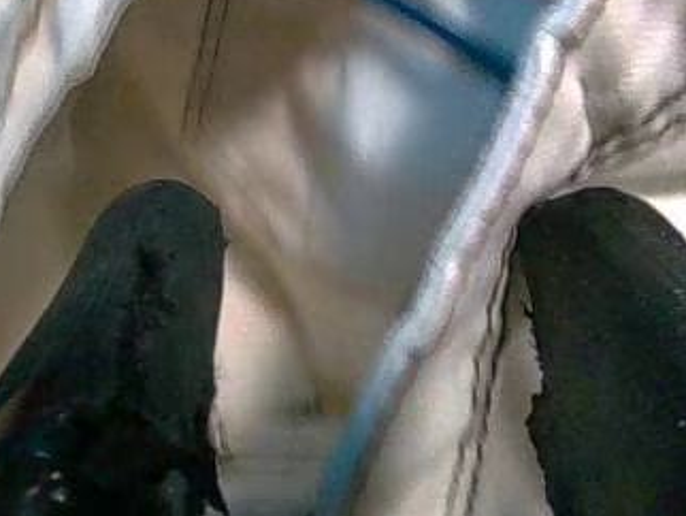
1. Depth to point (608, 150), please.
9.5 centimeters
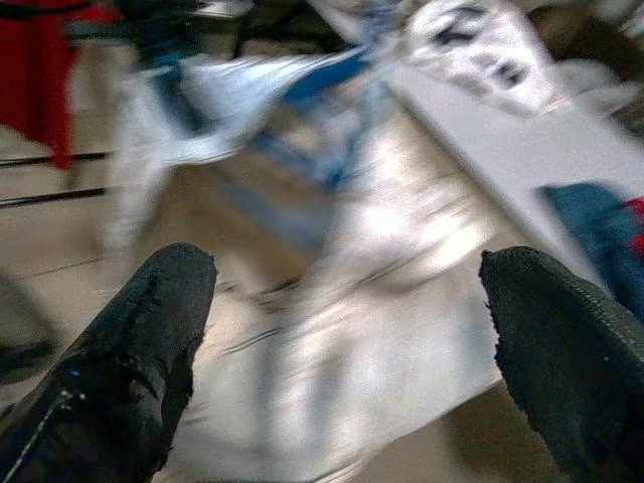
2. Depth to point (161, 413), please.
6.7 centimeters
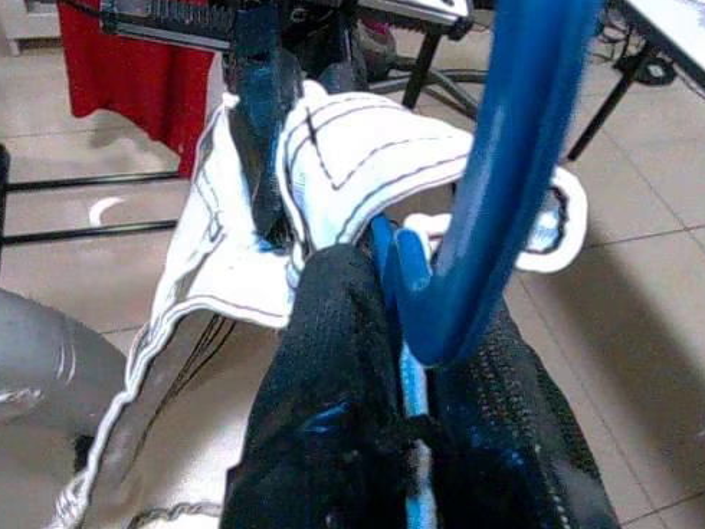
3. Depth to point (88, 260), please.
109.5 centimeters
